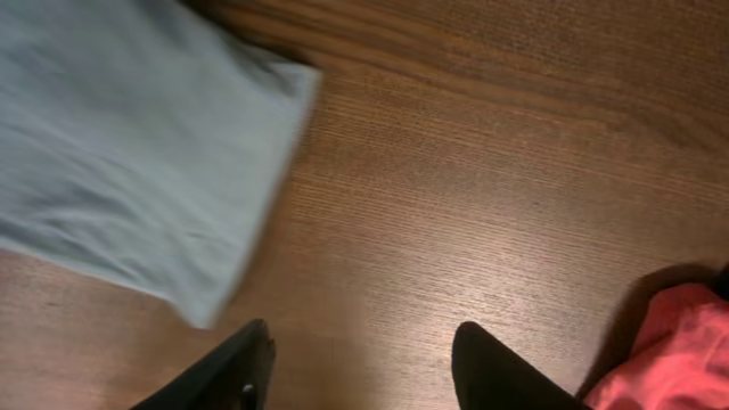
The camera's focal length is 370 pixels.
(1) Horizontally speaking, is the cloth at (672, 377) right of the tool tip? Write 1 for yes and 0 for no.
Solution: 1
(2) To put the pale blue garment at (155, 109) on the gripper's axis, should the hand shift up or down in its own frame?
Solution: Up
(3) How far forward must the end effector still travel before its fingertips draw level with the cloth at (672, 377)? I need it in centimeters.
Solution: 10.4 cm
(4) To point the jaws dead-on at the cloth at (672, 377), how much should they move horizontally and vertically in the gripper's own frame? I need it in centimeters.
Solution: 20.6 cm to the right / 13.5 cm down
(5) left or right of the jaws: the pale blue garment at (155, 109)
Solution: Left
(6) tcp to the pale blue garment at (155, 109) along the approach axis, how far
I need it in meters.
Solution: 0.145 m
